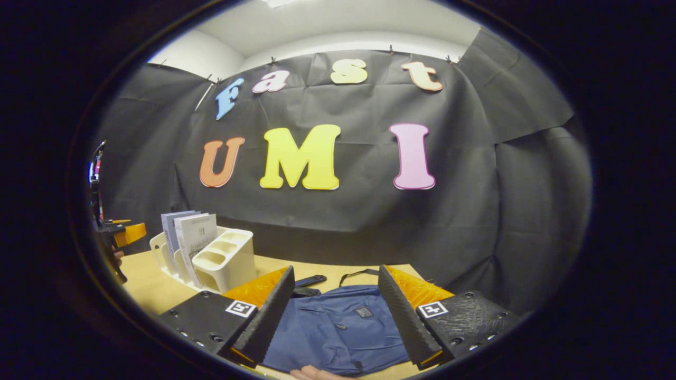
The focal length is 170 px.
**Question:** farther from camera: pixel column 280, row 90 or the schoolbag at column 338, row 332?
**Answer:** pixel column 280, row 90

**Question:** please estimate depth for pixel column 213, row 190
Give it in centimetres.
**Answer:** 74.9

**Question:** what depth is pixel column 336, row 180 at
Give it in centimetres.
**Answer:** 64.3

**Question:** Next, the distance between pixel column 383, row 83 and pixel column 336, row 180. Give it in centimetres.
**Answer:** 61.3

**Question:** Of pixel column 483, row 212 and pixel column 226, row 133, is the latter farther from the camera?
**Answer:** yes

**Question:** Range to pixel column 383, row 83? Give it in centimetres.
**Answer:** 62.0

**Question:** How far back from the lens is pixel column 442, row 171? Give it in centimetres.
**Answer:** 55.1

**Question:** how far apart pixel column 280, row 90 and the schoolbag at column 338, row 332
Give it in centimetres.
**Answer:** 113.4

